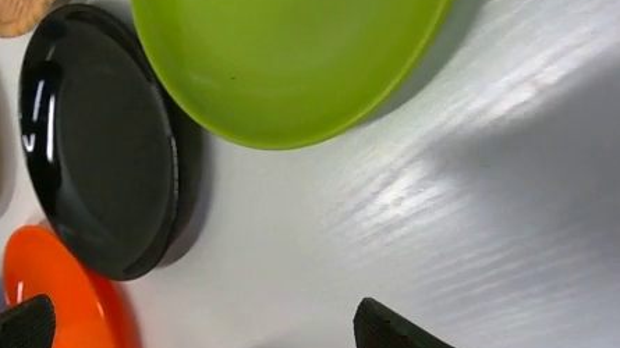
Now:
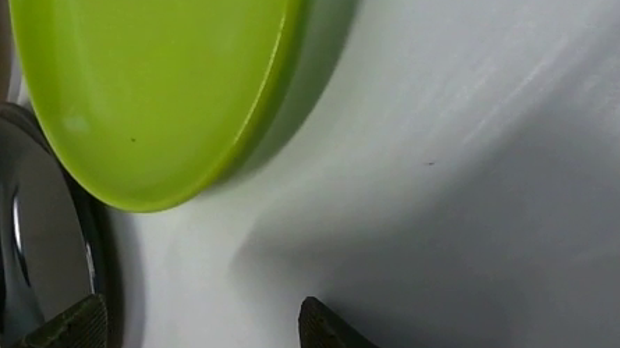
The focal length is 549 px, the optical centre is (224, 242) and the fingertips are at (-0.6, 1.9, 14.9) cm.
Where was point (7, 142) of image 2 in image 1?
[86, 42]
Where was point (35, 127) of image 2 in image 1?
[134, 44]
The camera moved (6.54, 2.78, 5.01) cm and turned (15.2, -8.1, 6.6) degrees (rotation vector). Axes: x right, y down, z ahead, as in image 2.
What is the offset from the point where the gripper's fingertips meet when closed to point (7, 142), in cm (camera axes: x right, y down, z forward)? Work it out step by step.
Match in image 1: (86, 42)
Lens distortion: small
Without the rotation = (86, 42) rotated by (-15.2, 8.1, -6.6) degrees = (159, 210)
Disparity in x = 159 − 7 = 152 px
Pixels from centre = 159 − 224 = -65 px
Depth = (focal length × move right − pixels from centre × move ahead) ÷ disparity = (549 × 6.54 − (-65) × 5.01) ÷ 152 = (3590.46 − (-325.65)) ÷ 152 = 3916.11 ÷ 152 = 25.8 cm
Right of the camera = (x − centre x) × depth ÷ focal length = (7 − 224) × 25.8 ÷ 549 = -10.2 cm
Down from the camera = (y − centre y) × depth ÷ focal length = (142 − 242) × 25.8 ÷ 549 = -4.7 cm
Offset = (right, down, depth) − fingertips = (-10.2, -4.7, 25.8) − (-0.6, 1.9, 14.9) = (-9.6, -6.6, 10.9) cm
Is that point where the fingertips would close? no
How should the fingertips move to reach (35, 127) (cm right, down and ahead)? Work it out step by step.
Match in image 1: (134, 44)
Lens distortion: small
Without the rotation = (134, 44) rotated by (-15.2, 8.1, -6.6) degrees = (203, 205)
Disparity in x = 203 − 35 = 168 px
Pixels from centre = 203 − 224 = -21 px
Depth = (focal length × move right − pixels from centre × move ahead) ÷ disparity = (549 × 6.54 − (-21) × 5.01) ÷ 168 = (3590.46 − (-105.21)) ÷ 168 = 3695.67 ÷ 168 = 22.0 cm
Right of the camera = (x − centre x) × depth ÷ focal length = (35 − 224) × 22.0 ÷ 549 = -7.6 cm
Down from the camera = (y − centre y) × depth ÷ focal length = (127 − 242) × 22.0 ÷ 549 = -4.6 cm
Offset = (right, down, depth) − fingertips = (-7.6, -4.6, 22.0) − (-0.6, 1.9, 14.9) = (-7.0, -6.5, 7.1) cm
Is that point where the fingertips would close? no
